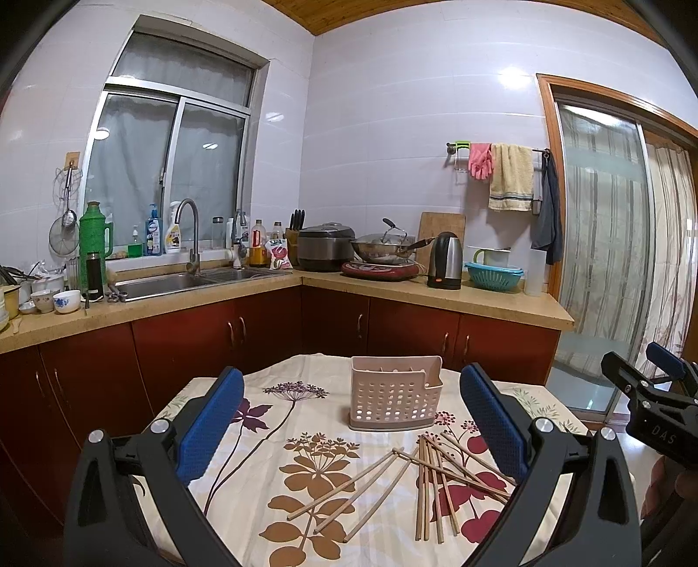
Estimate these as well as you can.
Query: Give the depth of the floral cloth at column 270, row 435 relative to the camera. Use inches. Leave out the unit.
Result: 18.2
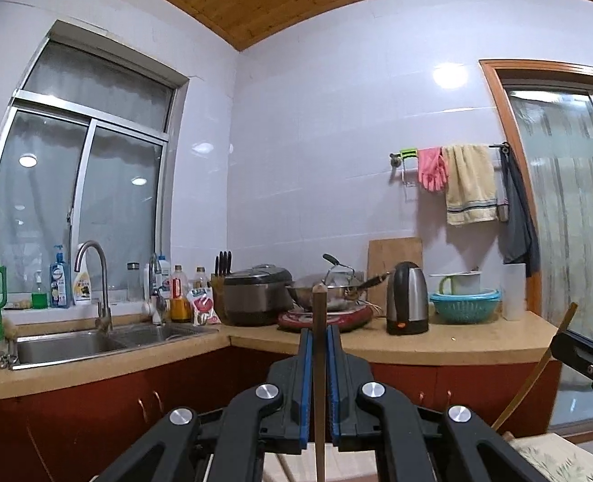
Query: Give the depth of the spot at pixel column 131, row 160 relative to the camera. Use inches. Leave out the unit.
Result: 56.8
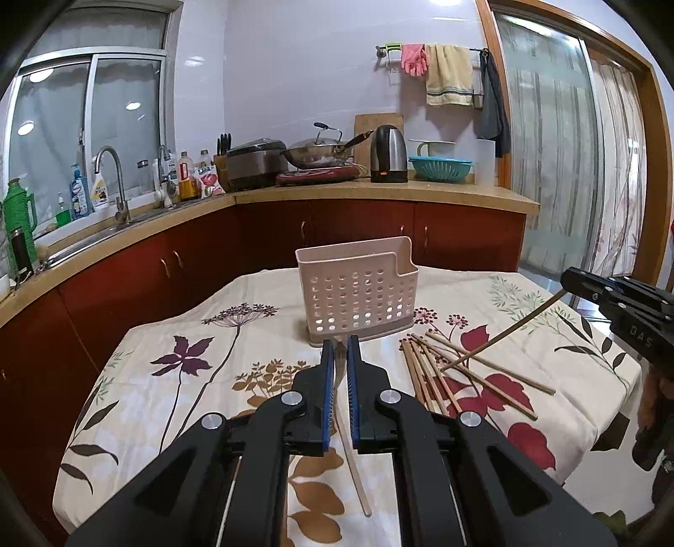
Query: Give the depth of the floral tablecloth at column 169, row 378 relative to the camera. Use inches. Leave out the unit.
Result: 13.0
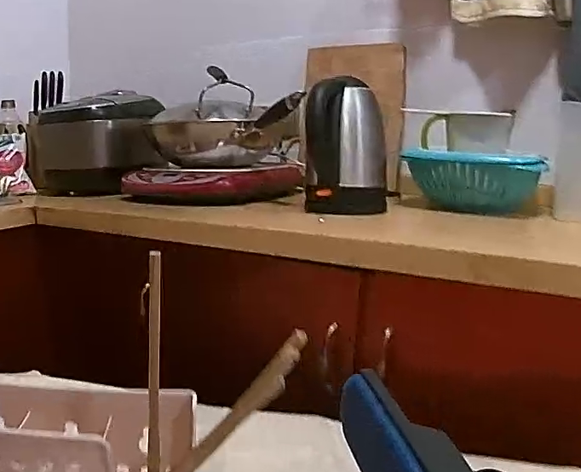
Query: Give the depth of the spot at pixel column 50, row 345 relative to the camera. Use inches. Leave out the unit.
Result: 42.7
